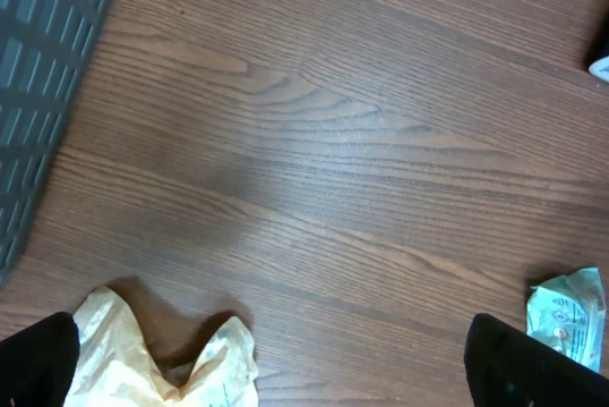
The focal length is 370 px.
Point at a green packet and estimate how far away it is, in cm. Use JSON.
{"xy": [565, 305], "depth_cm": 37.8}
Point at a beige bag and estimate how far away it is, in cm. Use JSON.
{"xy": [120, 380], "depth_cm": 31.1}
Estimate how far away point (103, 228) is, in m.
0.353
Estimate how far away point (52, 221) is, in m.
0.349
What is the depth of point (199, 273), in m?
0.364
